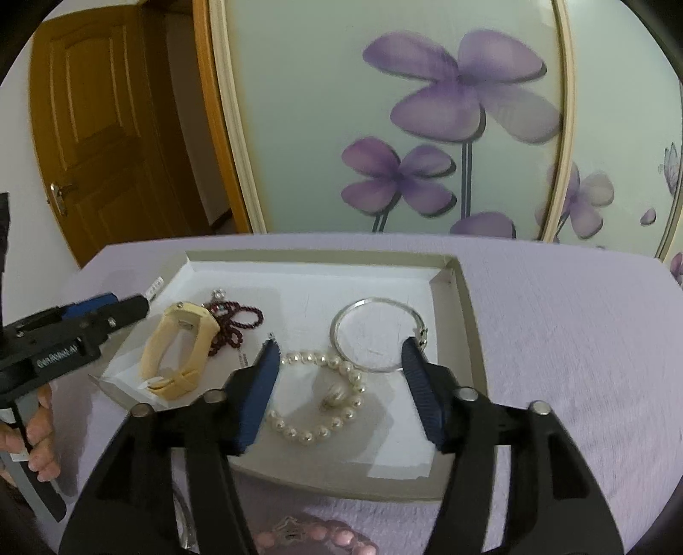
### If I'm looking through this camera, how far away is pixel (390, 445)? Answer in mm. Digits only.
127

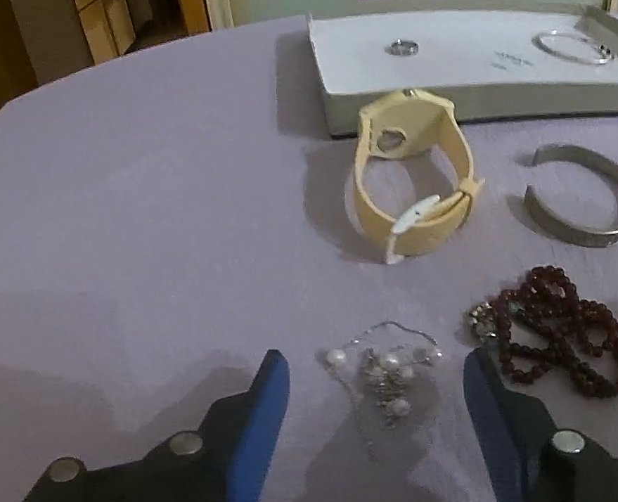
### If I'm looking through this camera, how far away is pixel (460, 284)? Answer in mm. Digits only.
156

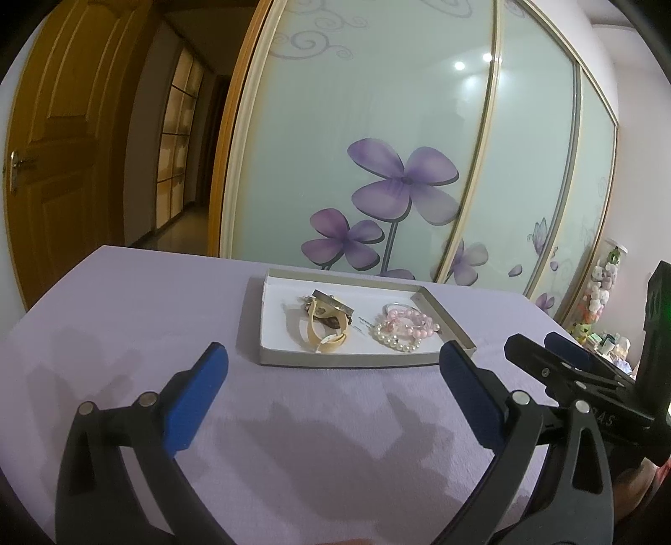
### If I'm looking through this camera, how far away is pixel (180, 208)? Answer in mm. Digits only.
2881

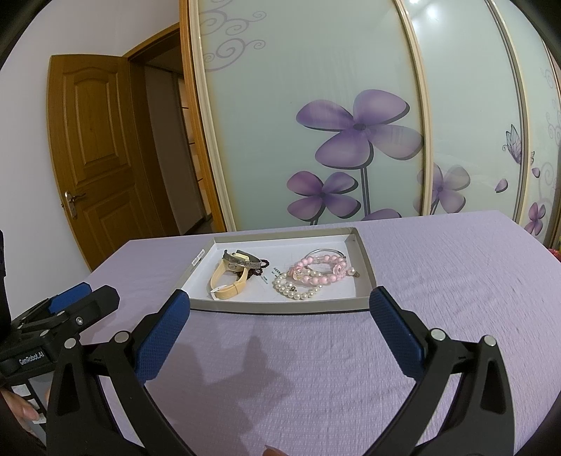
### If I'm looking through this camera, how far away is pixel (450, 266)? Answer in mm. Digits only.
273

